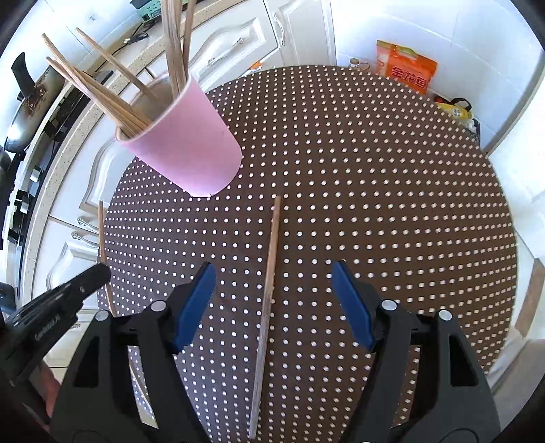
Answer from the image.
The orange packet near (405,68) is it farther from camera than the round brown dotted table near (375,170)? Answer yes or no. Yes.
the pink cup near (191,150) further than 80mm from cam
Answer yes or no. Yes.
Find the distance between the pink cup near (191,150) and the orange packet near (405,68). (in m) That's roughly 0.902m.
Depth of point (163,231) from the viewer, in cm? The depth is 24.4cm.
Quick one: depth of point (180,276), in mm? About 217mm.
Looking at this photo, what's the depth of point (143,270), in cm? Close to 23.2cm.
